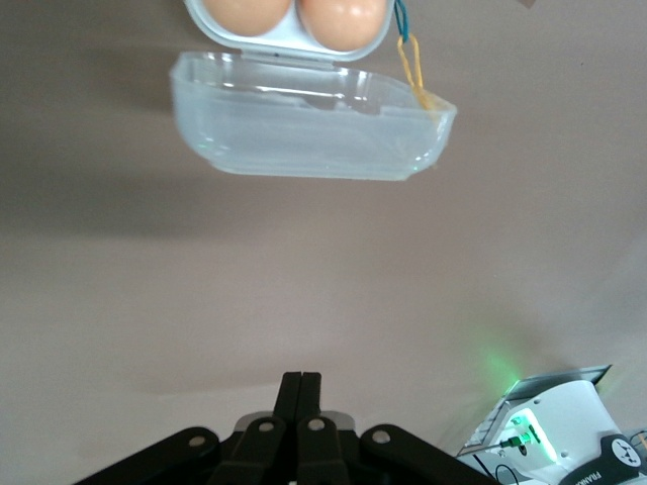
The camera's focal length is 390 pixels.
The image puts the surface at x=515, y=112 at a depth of 11.7 inches.
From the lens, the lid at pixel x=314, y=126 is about 5.2 inches away.
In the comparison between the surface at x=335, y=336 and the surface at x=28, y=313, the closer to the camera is the surface at x=28, y=313.
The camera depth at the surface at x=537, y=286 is 17.8 inches.
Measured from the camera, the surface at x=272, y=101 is 5.0 inches away.
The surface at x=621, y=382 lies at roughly 28.1 inches from the camera.
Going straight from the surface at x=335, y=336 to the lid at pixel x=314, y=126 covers 12.6 inches.
